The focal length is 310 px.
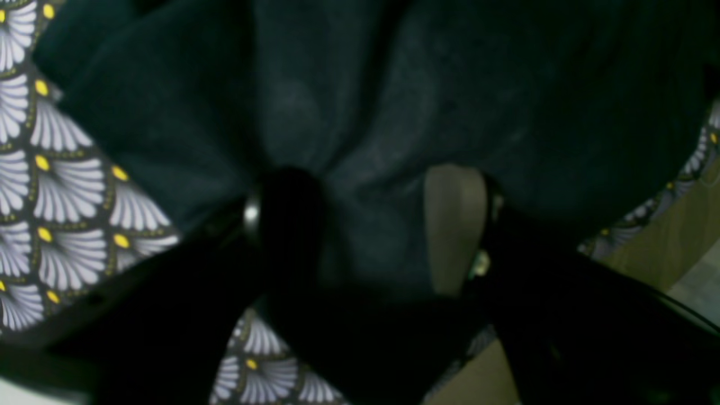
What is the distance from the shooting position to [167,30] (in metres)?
0.088

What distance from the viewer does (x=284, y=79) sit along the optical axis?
10.2 centimetres

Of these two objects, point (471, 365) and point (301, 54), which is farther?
point (471, 365)

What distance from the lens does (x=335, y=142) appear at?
0.350 ft

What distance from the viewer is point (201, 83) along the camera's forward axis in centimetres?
9.5

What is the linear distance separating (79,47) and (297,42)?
63 millimetres

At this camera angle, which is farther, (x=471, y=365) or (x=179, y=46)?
(x=471, y=365)

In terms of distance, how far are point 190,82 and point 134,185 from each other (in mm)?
52

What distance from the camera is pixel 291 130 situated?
0.351 feet

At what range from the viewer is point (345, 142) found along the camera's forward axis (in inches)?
4.20

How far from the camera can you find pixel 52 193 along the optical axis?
11.4cm

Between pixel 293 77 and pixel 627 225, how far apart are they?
16.5 centimetres

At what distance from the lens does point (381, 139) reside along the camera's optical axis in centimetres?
10.6

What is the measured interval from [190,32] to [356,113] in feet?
0.179

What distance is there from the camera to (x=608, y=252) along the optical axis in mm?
150

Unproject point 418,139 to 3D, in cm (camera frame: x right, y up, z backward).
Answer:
(1.8, 2.3, -10.6)

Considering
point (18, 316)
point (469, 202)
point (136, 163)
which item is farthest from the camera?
point (18, 316)

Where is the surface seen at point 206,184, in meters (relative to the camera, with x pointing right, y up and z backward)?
(-0.055, 0.007, -0.104)

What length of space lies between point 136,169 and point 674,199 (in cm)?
23.3

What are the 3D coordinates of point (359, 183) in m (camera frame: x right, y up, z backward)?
(-0.002, 0.008, -0.110)

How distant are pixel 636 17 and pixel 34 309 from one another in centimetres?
26.2

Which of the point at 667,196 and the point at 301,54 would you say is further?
the point at 667,196

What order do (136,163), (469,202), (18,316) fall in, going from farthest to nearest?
(18,316) → (136,163) → (469,202)
